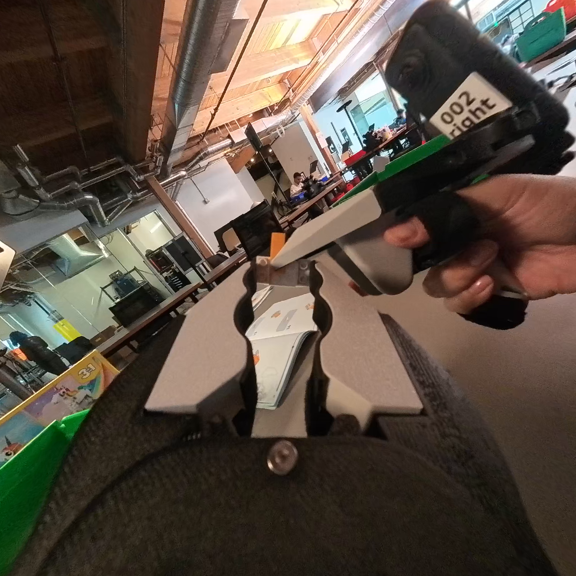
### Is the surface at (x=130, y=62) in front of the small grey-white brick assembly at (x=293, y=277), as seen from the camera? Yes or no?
No

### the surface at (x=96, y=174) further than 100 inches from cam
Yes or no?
Yes

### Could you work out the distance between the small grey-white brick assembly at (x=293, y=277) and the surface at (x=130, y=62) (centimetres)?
402.9 centimetres

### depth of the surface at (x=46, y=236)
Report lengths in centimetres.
392.1 centimetres

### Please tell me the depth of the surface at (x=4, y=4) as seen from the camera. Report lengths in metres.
2.047 metres

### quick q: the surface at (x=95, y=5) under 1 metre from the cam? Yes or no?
No

